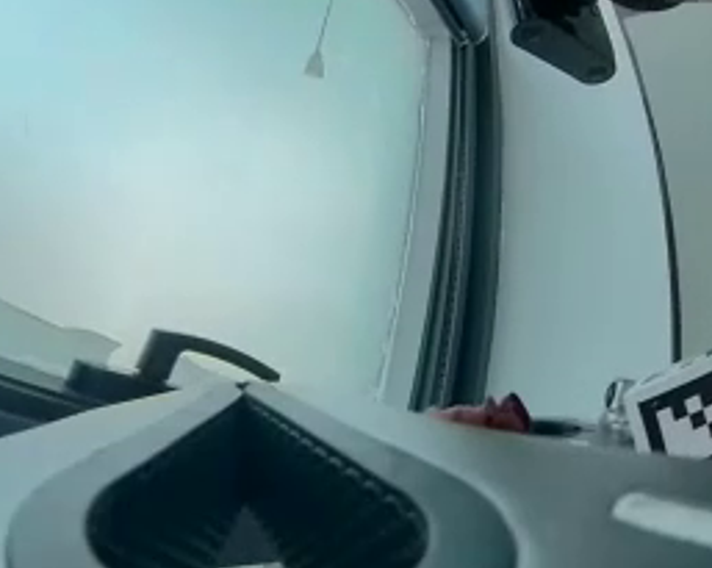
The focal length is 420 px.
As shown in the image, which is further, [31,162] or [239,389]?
[31,162]

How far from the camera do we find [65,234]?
0.248 metres

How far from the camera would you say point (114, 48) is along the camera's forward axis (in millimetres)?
263

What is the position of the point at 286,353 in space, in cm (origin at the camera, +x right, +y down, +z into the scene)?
(-7.1, 7.5, 45.1)

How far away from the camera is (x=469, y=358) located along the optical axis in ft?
2.008

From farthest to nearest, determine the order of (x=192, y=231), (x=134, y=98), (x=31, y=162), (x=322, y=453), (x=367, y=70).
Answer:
1. (x=367, y=70)
2. (x=192, y=231)
3. (x=134, y=98)
4. (x=31, y=162)
5. (x=322, y=453)

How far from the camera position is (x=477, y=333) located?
2.033ft

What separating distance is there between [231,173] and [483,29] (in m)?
0.663

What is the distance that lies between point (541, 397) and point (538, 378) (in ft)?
0.086

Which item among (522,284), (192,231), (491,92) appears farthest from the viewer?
(491,92)

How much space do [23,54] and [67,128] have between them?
0.067 metres

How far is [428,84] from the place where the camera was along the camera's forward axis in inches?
29.43

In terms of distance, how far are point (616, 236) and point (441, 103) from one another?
358 mm

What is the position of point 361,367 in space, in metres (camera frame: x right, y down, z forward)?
(0.009, 0.109, 0.573)

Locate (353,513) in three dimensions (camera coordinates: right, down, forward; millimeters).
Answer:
(1, 46, 85)

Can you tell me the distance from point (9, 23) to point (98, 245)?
0.184 metres

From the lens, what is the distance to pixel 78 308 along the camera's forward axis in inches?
10.30

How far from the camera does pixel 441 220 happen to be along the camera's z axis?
2.159 ft

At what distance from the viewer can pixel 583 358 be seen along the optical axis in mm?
578

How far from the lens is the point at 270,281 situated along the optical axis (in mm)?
426

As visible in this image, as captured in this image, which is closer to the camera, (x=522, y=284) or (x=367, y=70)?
(x=367, y=70)

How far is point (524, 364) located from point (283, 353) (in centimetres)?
35.7

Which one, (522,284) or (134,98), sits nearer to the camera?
(134,98)
